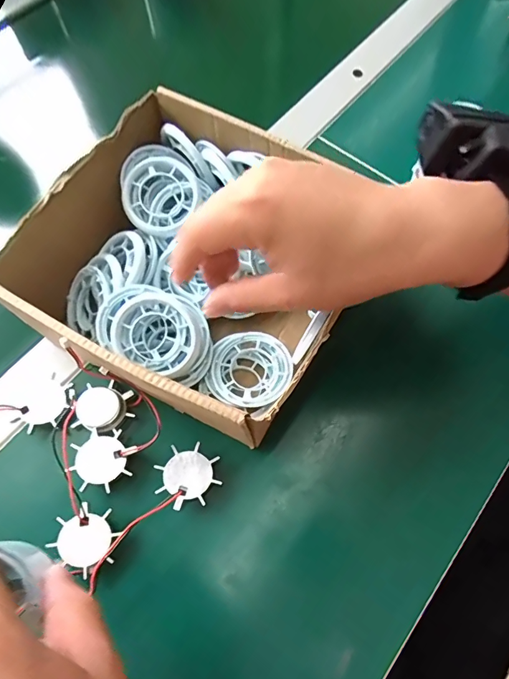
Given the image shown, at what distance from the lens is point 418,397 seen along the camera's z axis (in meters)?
0.387

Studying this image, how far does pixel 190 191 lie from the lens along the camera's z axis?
0.342m

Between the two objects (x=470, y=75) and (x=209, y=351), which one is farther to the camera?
(x=470, y=75)

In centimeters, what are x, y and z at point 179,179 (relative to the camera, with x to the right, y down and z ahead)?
(-5.1, -11.0, 34.4)

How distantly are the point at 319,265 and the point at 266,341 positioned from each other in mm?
103

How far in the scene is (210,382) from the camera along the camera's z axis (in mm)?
295

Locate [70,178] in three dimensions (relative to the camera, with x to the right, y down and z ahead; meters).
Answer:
(-0.120, -0.099, 0.322)

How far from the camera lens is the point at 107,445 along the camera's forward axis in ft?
0.926

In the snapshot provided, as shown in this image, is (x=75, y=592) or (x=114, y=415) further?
(x=114, y=415)

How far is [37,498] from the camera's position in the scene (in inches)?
10.71

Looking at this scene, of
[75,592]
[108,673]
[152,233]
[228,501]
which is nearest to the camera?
[108,673]

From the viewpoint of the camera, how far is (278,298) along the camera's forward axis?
0.232 meters

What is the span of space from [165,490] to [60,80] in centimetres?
101.2

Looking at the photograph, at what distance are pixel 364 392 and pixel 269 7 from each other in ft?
2.469

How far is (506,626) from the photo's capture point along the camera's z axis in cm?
30.8

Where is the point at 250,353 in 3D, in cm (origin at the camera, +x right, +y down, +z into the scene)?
(-0.1, 1.6, 31.1)

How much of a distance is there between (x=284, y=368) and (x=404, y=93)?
474 millimetres

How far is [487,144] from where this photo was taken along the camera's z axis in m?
0.227

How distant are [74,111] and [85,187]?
0.842 m

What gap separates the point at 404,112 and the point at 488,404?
1.381ft

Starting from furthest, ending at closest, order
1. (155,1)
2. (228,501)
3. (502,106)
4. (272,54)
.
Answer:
(272,54)
(155,1)
(502,106)
(228,501)

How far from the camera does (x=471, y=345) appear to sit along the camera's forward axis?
0.347m
